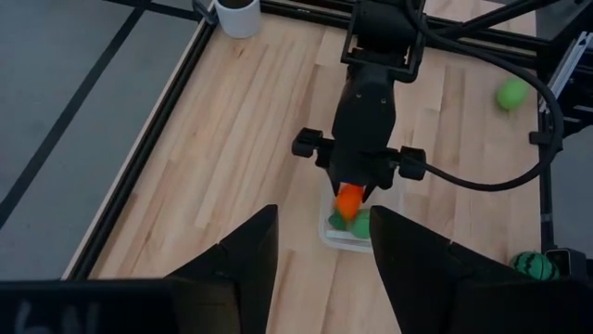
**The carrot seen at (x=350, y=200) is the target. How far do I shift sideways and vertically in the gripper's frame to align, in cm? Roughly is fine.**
It's 7cm right and 14cm down.

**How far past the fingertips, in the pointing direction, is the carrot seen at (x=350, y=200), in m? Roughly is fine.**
That'd be 0.31m.

